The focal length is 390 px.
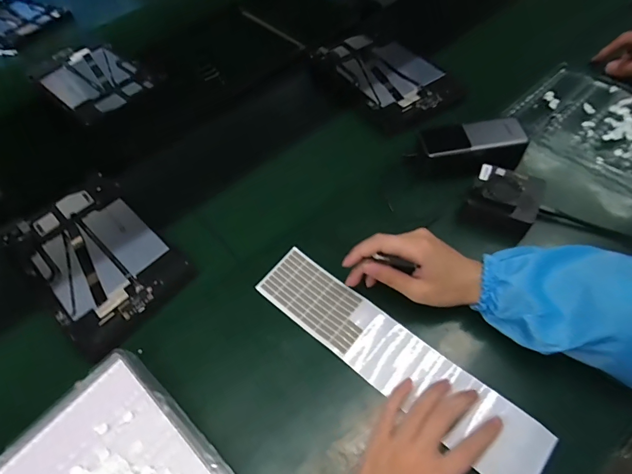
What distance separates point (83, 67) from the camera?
2.287 ft

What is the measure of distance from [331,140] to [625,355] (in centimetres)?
42.5

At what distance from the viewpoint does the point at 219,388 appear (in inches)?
15.69

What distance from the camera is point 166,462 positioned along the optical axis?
0.338m

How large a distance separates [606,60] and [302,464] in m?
0.720

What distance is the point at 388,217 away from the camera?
0.492m

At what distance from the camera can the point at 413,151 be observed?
0.528 m

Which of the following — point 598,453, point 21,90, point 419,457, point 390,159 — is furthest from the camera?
point 21,90

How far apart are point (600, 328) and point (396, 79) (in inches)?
18.10

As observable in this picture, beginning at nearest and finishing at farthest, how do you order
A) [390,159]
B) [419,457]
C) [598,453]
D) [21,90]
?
[419,457] → [598,453] → [390,159] → [21,90]

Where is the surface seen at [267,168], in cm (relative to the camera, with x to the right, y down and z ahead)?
(-7.5, -10.5, 59.6)

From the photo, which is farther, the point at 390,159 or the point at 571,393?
the point at 390,159

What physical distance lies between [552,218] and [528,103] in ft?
0.689

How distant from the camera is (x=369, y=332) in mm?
421

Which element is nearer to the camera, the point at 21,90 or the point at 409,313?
the point at 409,313

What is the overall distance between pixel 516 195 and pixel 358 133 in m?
0.232

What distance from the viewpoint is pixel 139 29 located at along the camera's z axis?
29.98 inches

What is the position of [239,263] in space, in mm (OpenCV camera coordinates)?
(-95, 32, 484)

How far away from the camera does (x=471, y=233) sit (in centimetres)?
48.8

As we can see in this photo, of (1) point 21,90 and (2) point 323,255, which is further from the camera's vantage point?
(1) point 21,90

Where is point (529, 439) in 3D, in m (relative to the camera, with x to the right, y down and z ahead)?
(0.191, 0.182, 0.358)

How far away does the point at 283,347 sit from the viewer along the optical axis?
0.421 m

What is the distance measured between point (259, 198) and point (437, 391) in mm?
340
